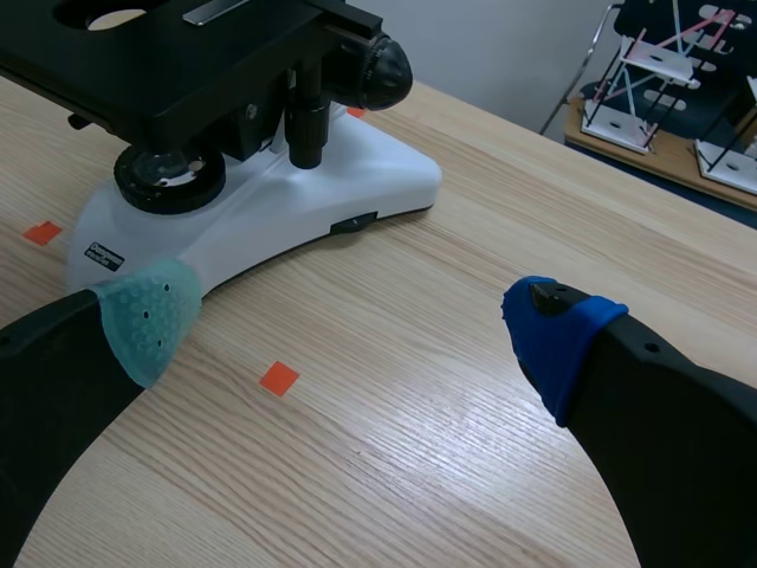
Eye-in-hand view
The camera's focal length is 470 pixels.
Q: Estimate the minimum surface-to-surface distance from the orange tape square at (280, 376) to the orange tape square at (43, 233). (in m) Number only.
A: 0.20
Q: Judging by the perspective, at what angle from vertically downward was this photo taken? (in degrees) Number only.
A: 37
